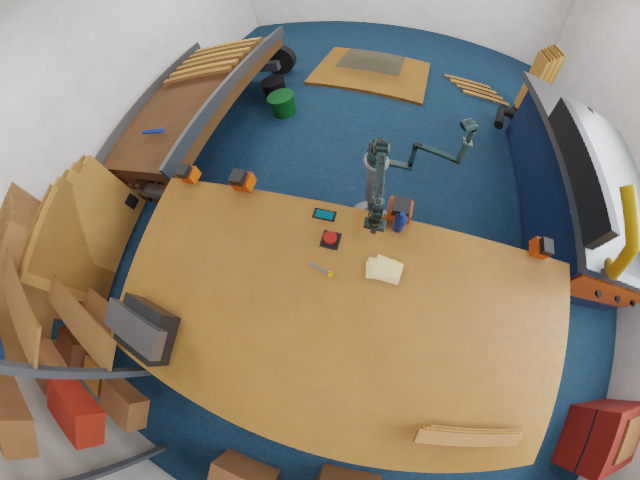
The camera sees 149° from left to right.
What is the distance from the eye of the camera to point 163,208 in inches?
66.99

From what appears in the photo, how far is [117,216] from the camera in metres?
2.401

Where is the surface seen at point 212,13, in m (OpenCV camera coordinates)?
(-2.388, -5.032, 3.383)

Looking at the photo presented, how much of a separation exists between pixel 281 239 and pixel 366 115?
237.3 cm

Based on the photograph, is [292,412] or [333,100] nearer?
[292,412]

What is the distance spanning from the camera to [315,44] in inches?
156.32

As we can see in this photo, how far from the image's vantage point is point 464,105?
288.8 cm

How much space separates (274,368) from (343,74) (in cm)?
400.2

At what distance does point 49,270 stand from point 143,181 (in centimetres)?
162.6

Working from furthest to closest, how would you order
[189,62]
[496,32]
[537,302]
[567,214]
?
[496,32], [189,62], [567,214], [537,302]

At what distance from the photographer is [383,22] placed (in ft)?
13.861

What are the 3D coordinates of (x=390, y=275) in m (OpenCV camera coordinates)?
(0.387, 0.195, 1.295)

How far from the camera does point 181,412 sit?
72.59 inches

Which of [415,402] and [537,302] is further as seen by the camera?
[537,302]

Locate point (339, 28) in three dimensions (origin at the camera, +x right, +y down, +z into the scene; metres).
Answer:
(0.462, -5.013, 4.262)

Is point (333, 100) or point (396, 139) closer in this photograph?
point (396, 139)

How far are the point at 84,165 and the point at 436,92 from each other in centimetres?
487.1

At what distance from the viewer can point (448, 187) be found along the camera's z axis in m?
2.414

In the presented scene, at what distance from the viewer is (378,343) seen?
1.188 meters

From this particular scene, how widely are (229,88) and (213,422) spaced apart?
3.536m

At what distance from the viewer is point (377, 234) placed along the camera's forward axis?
1.409 m

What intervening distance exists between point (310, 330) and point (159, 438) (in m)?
2.586

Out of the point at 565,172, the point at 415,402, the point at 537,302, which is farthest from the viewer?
the point at 565,172
